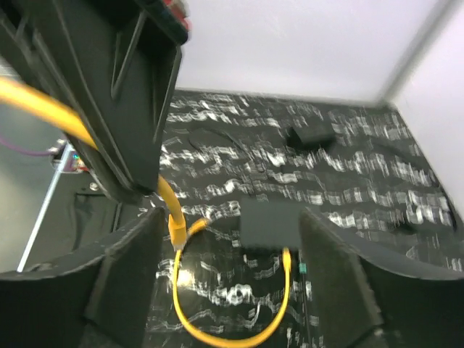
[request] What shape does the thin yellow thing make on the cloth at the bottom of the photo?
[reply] It makes a curved U shape.
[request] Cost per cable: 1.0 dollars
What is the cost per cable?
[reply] 1.0 dollars
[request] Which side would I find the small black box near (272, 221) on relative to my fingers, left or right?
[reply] right
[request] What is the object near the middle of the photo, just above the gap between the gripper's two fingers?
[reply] It is a dark, box-shaped object lying on the patterned cloth.
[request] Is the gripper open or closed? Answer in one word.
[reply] Open
